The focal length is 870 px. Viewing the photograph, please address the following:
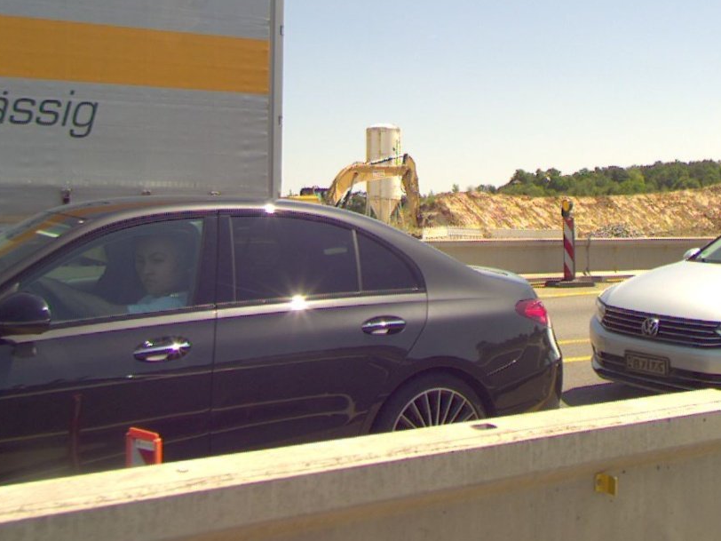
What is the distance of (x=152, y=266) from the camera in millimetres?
3958

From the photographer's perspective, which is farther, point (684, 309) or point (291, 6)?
point (291, 6)

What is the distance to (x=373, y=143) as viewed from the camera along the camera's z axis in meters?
62.3

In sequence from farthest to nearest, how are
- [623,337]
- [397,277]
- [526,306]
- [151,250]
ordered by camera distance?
[623,337] > [526,306] > [397,277] > [151,250]

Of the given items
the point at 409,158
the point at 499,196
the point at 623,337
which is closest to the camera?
the point at 623,337

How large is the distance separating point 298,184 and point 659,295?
3831mm

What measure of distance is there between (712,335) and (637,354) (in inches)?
22.6

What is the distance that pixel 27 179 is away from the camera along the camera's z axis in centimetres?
752

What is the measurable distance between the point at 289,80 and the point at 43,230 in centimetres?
514

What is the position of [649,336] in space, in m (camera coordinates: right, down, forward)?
(1.94, 0.41, 5.96)

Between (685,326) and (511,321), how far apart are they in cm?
192

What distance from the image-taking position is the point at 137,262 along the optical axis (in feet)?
12.9

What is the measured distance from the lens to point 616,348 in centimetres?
607

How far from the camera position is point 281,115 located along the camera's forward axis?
27.9 ft

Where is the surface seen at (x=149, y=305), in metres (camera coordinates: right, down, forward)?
(-0.91, 0.14, 3.80)

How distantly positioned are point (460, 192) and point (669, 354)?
68.9 meters

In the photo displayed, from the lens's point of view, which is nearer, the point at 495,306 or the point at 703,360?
the point at 495,306

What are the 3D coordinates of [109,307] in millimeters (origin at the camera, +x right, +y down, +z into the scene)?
(-1081, 151, 3796)

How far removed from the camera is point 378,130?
2450 inches

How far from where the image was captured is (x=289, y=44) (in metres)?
8.51

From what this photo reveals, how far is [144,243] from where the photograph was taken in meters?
3.94

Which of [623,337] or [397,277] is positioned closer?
[397,277]

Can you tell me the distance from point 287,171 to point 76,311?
5026mm
